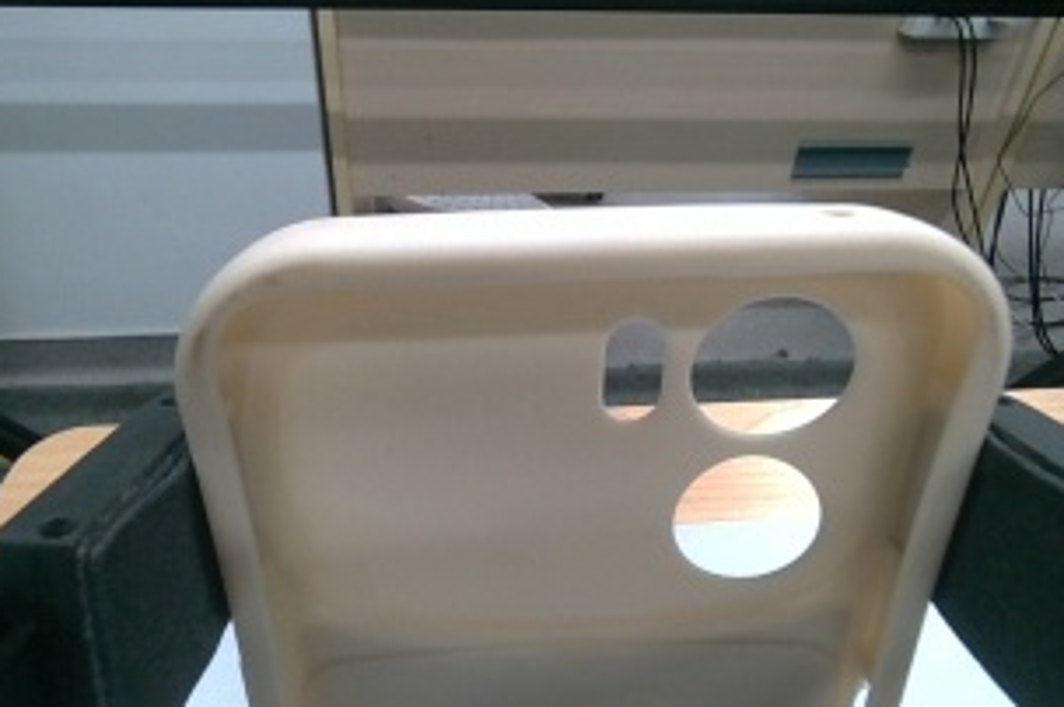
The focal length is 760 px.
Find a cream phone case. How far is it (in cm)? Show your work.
Pixel: (593, 526)
Edges: (204, 497), (960, 497)
Apparent size = 960 - 204 = 756 px
True size ≈ 7.8 cm
Depth = focal length × true size / apparent size = 760 × 7.8 / 756 = 7.8 cm
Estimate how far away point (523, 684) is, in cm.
9.1
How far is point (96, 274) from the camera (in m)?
1.31
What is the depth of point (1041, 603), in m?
0.07
